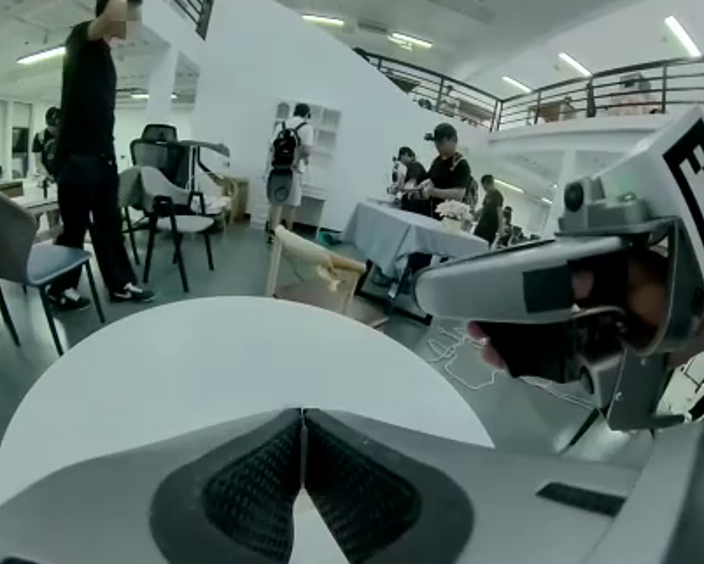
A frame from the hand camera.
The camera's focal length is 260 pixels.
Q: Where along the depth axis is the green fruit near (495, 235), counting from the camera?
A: Not visible.
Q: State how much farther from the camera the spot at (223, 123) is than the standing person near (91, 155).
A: Approximately 2.60 m.
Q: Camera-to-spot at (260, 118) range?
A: Approximately 3.54 m.
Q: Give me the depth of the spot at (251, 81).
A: Approximately 3.32 m.
